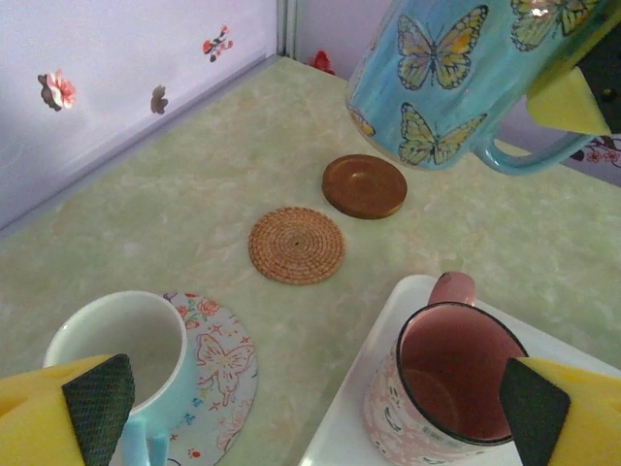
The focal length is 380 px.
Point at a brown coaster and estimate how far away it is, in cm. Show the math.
Pixel: (365, 186)
Opposite edges: (321, 186), (407, 186)
Span in pixels = 407 - 321 = 86 px
Real span: about 11.0 cm
Depth = focal length * real span / span in pixels = 380 * 11.0 / 86 = 48.6 cm
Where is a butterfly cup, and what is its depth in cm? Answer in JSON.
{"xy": [437, 87], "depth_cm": 18.0}
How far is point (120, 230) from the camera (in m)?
0.423
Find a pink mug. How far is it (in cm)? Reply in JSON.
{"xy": [441, 383], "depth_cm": 32.3}
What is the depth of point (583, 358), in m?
0.356
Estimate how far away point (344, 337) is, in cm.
36.5
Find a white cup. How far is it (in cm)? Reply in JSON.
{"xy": [117, 339], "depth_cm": 28.0}
